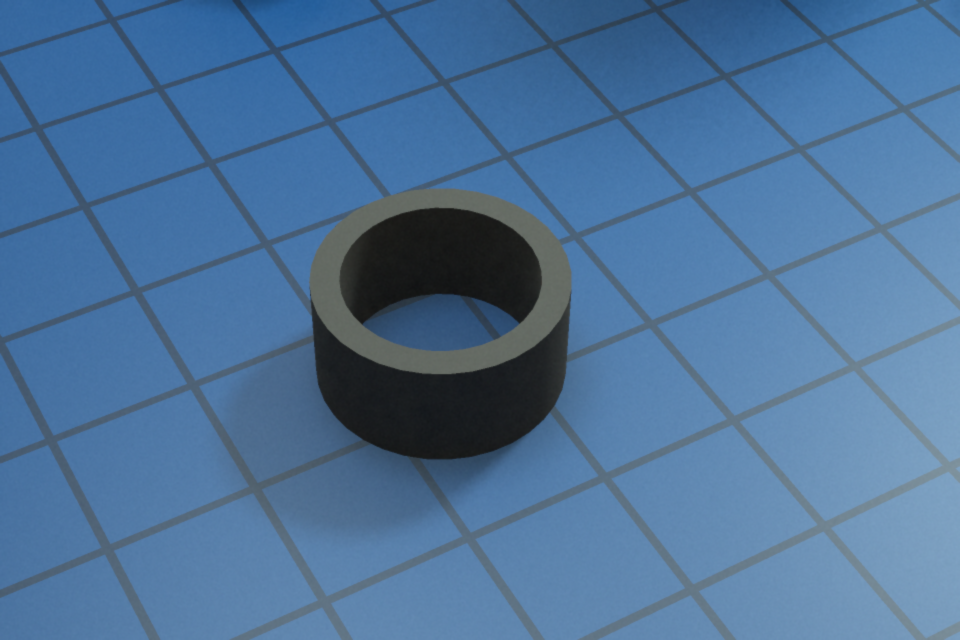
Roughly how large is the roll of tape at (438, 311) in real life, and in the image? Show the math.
Physical size ≈ 10.8 cm
Edges: (430, 458), (445, 189)
Size in the image = sqrt((445 - 430)^2 + (458 - 189)^2) = 269 px
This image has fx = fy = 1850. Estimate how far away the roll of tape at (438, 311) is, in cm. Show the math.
Depth = focal length * physical size / size in the image = 1850 * 10.8 / 269 = 74.3 cm
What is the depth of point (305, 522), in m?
0.674
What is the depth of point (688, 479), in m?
0.690
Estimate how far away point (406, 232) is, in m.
0.727
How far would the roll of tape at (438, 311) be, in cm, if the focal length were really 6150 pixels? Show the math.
Depth = focal length * physical size / size in the image = 6150 * 10.8 / 269 = 246.9 cm
